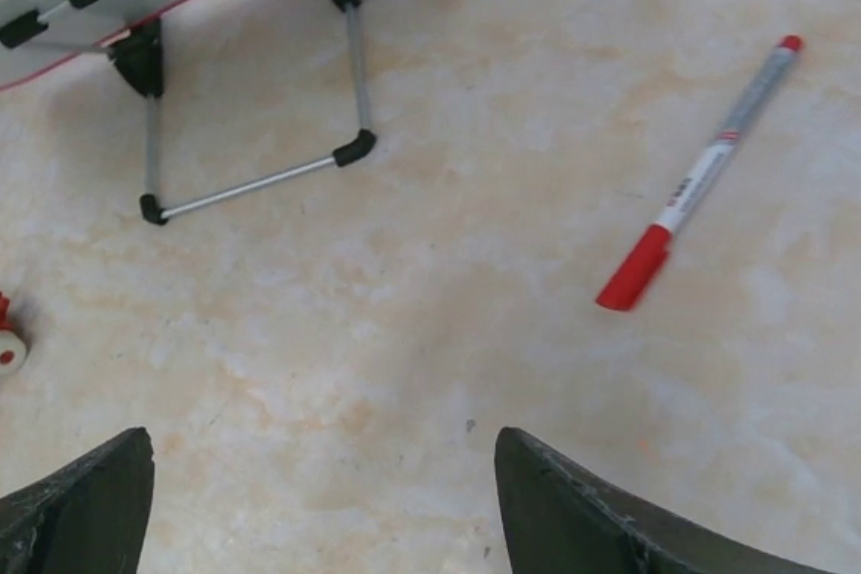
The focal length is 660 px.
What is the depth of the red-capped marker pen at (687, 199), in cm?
28.4
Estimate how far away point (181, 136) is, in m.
0.431
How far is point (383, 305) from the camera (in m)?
0.340
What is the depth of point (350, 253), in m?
0.356
